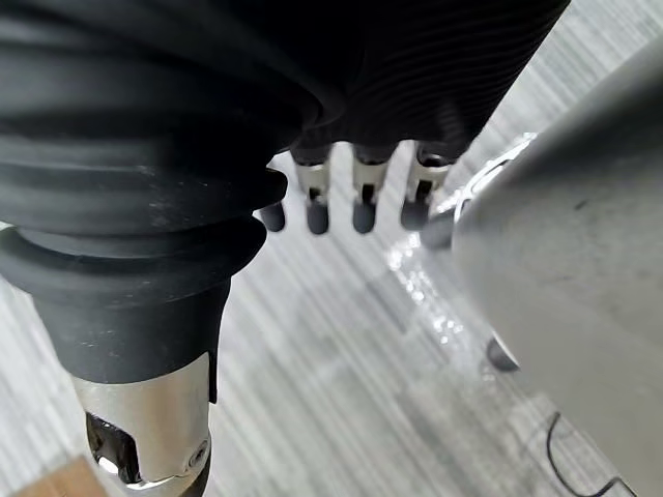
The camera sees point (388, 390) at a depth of 60.6 centimeters.
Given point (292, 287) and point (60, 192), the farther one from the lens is point (292, 287).
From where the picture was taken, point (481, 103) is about 7.0 centimeters away.
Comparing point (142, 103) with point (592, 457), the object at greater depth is point (592, 457).
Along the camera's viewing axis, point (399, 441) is 60.8 centimeters out.
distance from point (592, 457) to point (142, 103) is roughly 77.0 centimeters
